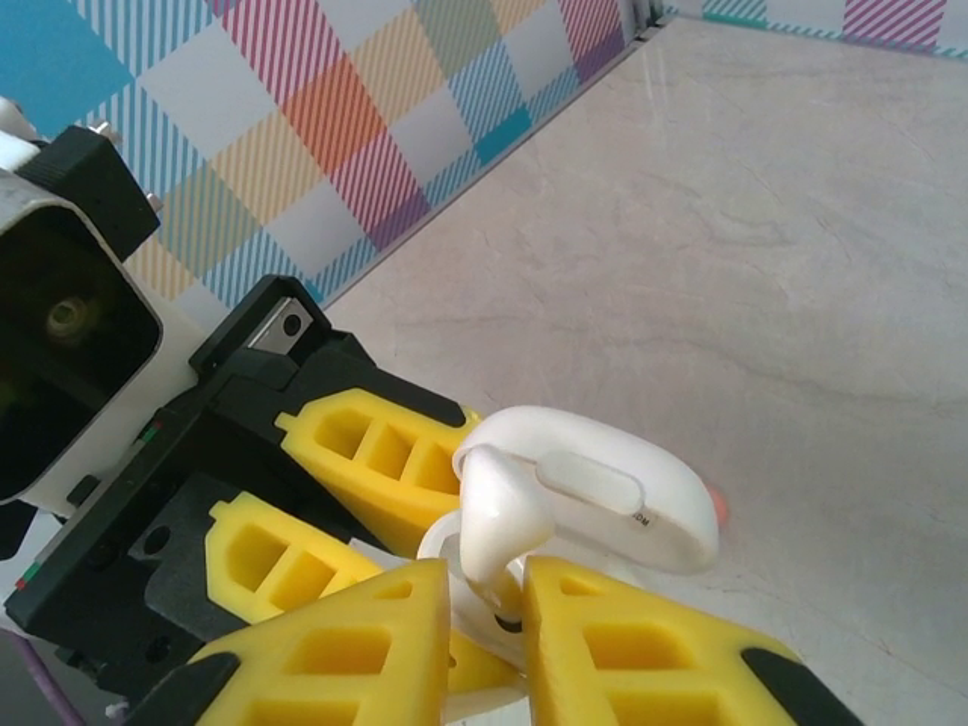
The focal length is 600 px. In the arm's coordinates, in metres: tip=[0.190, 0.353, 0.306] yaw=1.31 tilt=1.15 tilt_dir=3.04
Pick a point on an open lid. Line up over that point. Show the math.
Open lid: pixel (605, 487)
Going straight down, the gripper lands at: (486, 589)
Error right in the picture ~ 0.021 m
Error up in the picture ~ 0.011 m
Picture right, in the arm's axes = (cos(yaw), sin(yaw)) = (cos(1.31), sin(1.31)) = (0.258, 0.966)
Picture up, in the arm's axes = (-sin(yaw), cos(yaw)) = (-0.966, 0.258)
Move = error right * picture right + error up * picture up = 0.021 * (0.258, 0.966) + 0.011 * (-0.966, 0.258) = (-0.005, 0.023) m
Goal = tip + move = (0.190, 0.353) + (-0.005, 0.023) = (0.185, 0.376) m
Length of the move = sqrt((-0.005)**2 + 0.023**2) = 0.024 m
Lined up before the move (within 0.02 m)? 0.024 >= 0.02, so no
